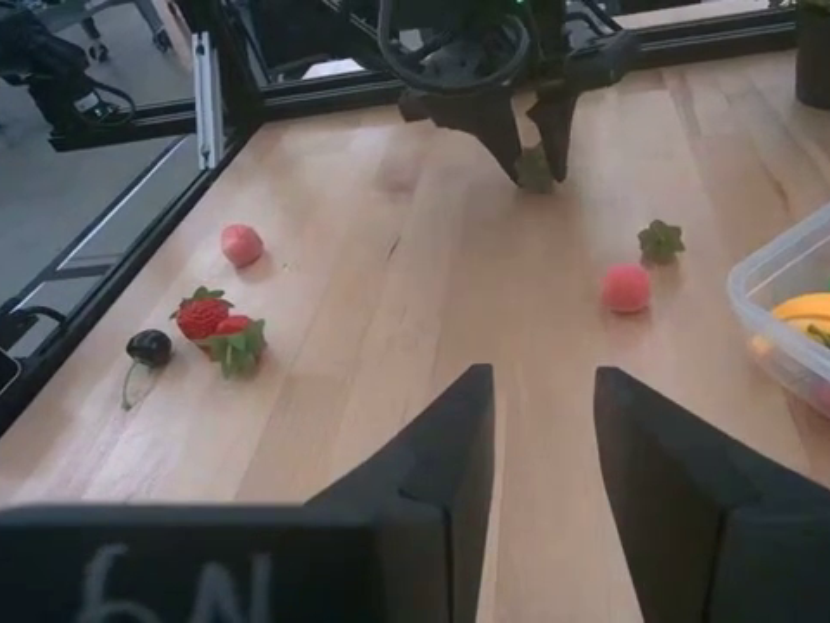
> What forward distance along the approach axis separates the fingertips from the pink fruit near x=625, y=295?
8.5 inches.
> How far to the left or right of where the gripper is pointing is the pink fruit near x=625, y=295?
2.7 inches right.
